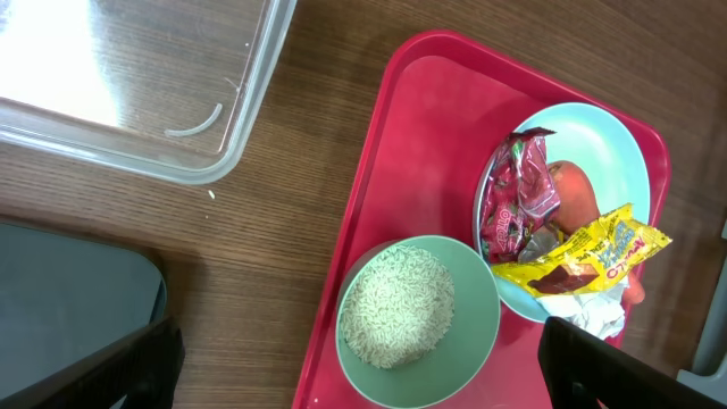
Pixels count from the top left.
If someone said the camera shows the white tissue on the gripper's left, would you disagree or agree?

disagree

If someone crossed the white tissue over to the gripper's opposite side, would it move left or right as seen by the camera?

left

